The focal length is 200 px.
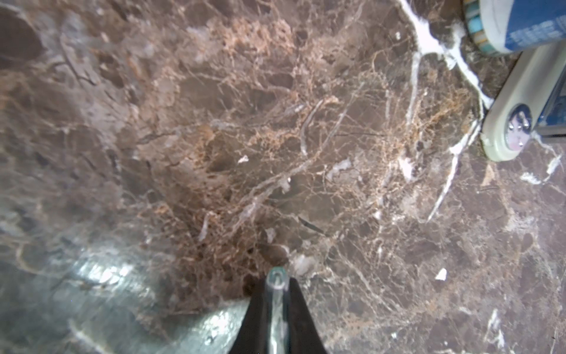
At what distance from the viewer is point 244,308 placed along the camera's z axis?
0.096 m

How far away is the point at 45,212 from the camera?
0.069m

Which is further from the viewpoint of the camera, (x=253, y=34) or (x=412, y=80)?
(x=412, y=80)

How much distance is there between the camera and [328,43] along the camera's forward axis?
92mm

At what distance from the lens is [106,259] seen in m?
0.076

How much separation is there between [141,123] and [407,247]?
154 mm

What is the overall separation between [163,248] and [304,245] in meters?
0.064

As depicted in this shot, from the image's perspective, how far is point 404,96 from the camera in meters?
0.109

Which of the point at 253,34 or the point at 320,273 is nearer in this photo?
the point at 253,34

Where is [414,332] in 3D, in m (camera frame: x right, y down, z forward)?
(0.095, 0.100, 0.136)

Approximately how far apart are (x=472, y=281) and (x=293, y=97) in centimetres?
18.7

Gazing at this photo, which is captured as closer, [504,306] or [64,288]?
[64,288]

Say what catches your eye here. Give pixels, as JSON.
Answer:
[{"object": "clear cap", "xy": [275, 306]}]

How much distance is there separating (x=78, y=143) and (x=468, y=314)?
0.851ft

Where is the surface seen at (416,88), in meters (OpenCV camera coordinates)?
(0.079, -0.046, 0.111)

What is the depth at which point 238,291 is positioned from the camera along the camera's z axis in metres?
0.094

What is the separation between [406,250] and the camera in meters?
0.124

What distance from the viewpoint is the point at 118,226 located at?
0.076 metres
